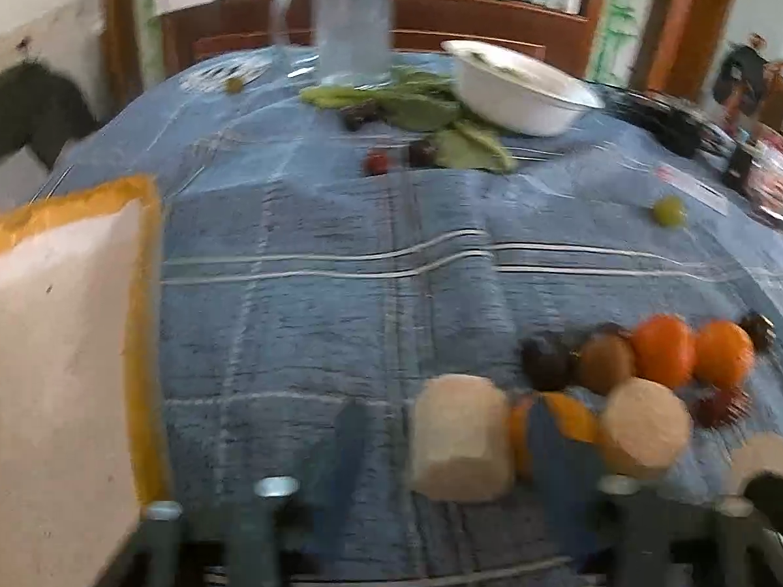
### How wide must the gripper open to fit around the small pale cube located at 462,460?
2.9 cm.

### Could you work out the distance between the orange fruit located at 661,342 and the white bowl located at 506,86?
22.7 cm.

